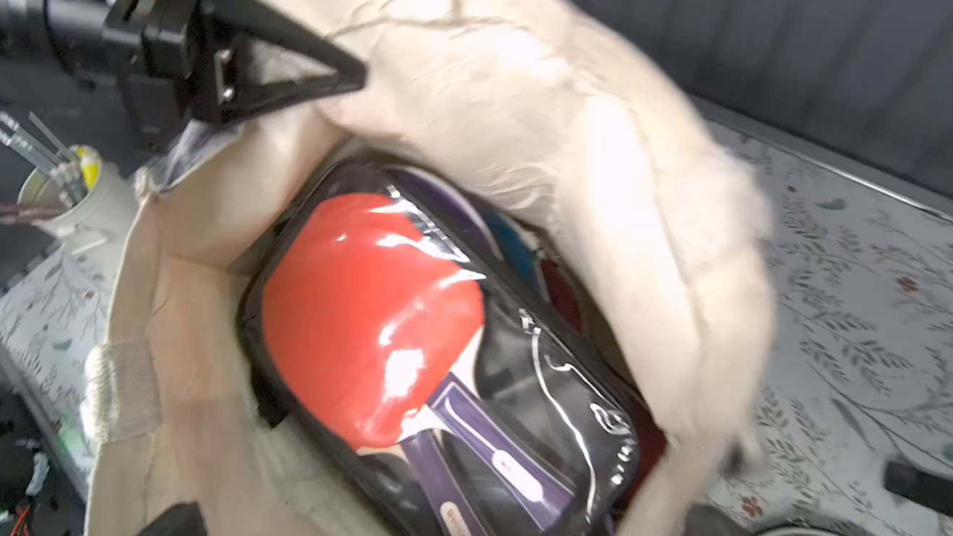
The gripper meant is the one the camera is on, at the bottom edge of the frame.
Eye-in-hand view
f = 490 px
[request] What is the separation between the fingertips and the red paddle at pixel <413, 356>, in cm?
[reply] 23.2cm
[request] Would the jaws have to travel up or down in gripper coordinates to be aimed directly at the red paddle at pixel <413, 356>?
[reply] down
